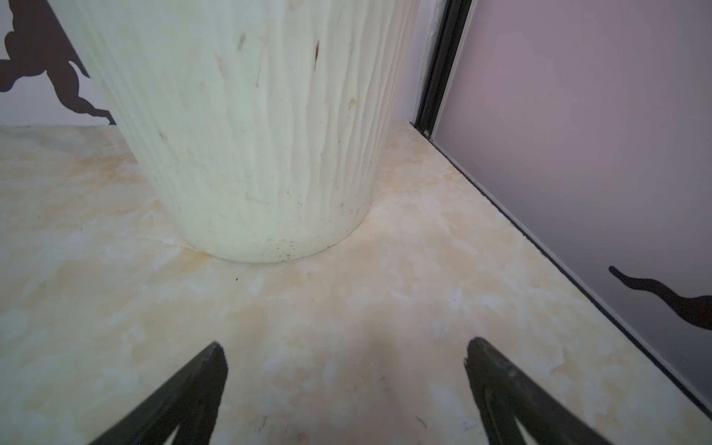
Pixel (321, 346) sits 7 inches from the camera.
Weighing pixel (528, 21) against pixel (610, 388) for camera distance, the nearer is pixel (610, 388).
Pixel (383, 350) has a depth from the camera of 7 inches.
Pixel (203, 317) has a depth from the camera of 7 inches.
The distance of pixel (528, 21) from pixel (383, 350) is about 16 inches.
